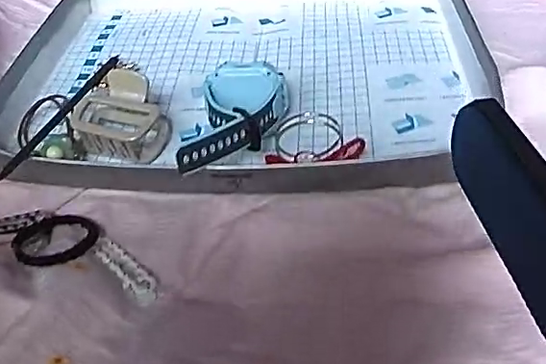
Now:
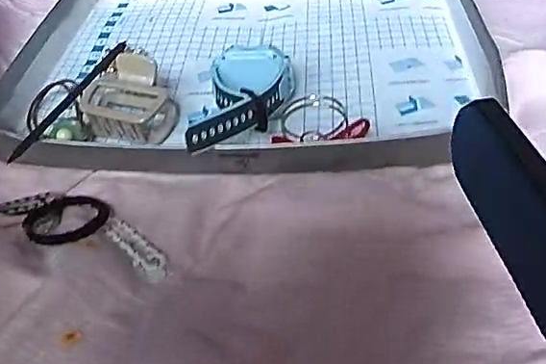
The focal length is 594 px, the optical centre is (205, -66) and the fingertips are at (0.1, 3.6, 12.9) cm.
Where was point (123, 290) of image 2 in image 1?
[112, 313]
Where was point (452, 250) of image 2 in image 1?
[450, 273]
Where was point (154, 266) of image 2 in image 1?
[144, 289]
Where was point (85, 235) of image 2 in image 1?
[74, 256]
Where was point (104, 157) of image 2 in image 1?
[95, 175]
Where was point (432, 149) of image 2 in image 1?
[429, 169]
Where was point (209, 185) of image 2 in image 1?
[201, 205]
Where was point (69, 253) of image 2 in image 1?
[58, 275]
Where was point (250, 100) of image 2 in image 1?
[243, 120]
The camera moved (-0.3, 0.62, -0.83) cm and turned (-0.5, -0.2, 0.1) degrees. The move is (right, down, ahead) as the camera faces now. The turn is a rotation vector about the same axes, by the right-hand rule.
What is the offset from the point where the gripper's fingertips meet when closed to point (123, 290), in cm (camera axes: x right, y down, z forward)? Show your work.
Same point in image 1: (112, 313)
Lens distortion: too large to triangulate
Estimated depth ≈ 24.8 cm
Right of the camera ≈ -4.0 cm
Down from the camera ≈ 17.2 cm
Offset = (right, down, depth) − fingertips = (-4.0, 17.2, 24.8) − (0.1, 3.6, 12.9) = (-4.1, 13.6, 11.9) cm
Would closing now pinch that exact spot? no
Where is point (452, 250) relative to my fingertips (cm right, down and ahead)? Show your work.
Same point in image 1: (450, 273)
Lens distortion: too large to triangulate
Estimated depth ≈ 24.5 cm
Right of the camera ≈ 12.2 cm
Down from the camera ≈ 15.6 cm
Offset = (right, down, depth) − fingertips = (12.2, 15.6, 24.5) − (0.1, 3.6, 12.9) = (12.1, 12.0, 11.6) cm
Would closing now pinch that exact spot? no
